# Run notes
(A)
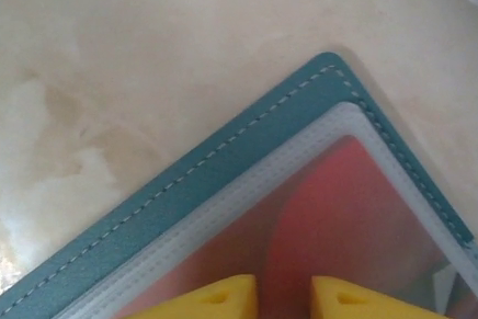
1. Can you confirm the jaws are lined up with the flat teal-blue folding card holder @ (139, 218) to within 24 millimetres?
no
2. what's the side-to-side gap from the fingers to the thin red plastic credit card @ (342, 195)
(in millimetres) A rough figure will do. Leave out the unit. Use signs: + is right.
14
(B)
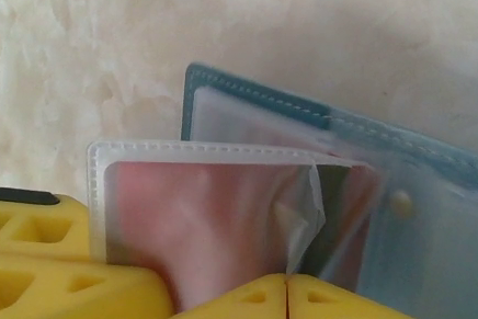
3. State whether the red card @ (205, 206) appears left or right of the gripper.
left
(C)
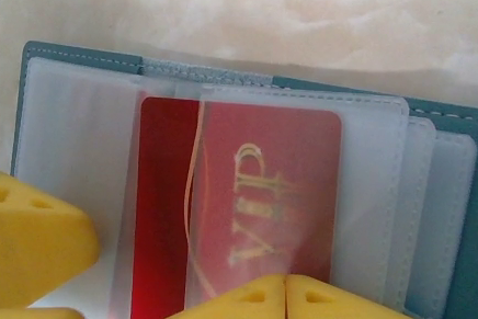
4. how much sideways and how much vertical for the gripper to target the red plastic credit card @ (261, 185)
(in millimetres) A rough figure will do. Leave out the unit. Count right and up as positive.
(-5, 21)
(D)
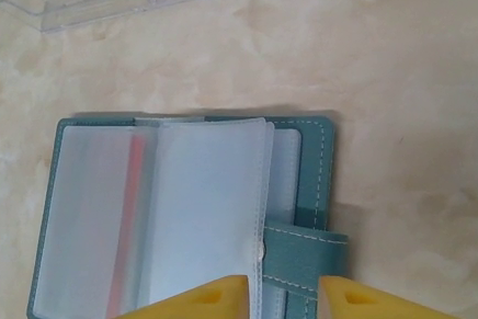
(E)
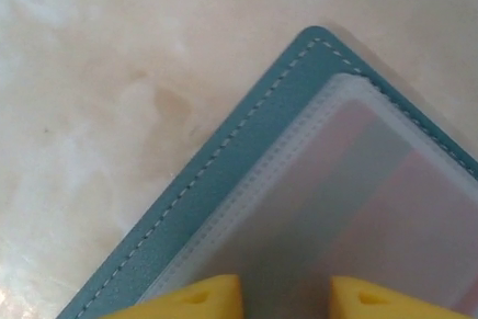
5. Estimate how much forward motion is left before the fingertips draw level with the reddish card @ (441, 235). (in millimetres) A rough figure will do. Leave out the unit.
7
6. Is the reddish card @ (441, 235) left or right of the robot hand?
right
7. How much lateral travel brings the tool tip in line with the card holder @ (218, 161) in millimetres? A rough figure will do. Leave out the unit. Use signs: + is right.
-15
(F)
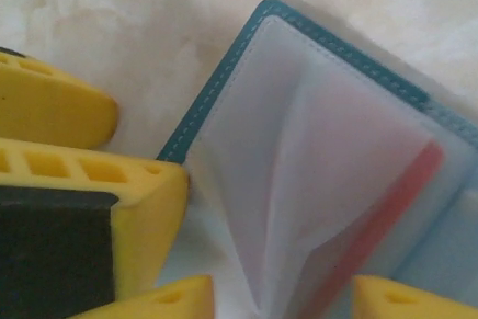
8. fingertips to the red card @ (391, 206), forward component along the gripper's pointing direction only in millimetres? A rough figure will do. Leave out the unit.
15
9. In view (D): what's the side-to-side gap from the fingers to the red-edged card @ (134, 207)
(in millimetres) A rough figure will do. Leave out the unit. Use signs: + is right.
-64
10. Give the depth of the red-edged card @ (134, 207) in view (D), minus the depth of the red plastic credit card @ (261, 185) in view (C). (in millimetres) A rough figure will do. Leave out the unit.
91
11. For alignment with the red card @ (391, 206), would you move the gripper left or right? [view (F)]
right
